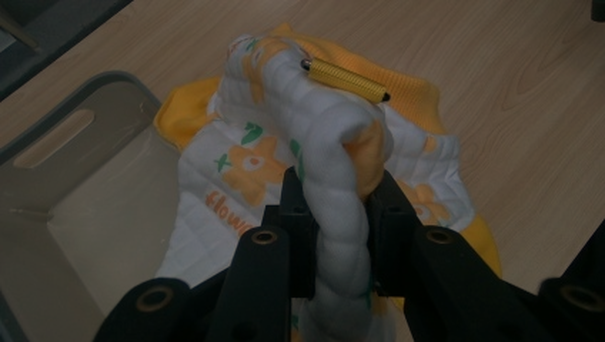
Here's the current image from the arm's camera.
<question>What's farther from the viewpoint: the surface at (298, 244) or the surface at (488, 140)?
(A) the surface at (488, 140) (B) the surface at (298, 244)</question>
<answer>(A)</answer>
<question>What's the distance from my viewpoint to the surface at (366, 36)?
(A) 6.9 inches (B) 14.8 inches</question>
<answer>(B)</answer>
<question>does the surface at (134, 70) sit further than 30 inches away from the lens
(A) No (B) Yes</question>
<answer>(A)</answer>
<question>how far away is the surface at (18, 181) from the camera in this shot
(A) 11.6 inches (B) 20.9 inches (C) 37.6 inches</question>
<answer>(A)</answer>
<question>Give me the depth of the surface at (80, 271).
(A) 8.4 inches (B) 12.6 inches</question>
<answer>(B)</answer>
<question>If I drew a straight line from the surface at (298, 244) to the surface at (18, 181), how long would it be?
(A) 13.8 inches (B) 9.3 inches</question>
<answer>(A)</answer>
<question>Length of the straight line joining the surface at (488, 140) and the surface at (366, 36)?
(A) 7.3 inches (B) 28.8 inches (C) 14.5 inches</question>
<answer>(A)</answer>
